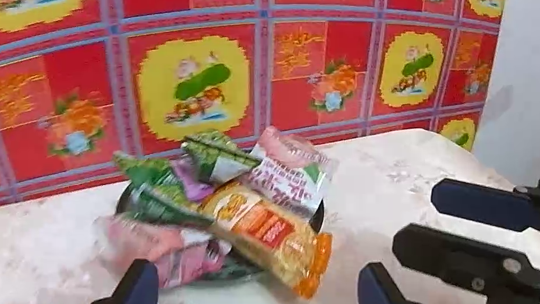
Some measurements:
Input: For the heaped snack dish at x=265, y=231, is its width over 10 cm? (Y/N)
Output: N.
